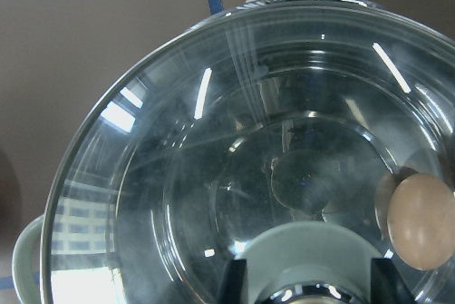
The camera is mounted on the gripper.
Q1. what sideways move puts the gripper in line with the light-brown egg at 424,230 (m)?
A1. That's 0.076m to the right.

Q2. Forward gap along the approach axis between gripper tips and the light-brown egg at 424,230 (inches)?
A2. Around 3.5in forward.

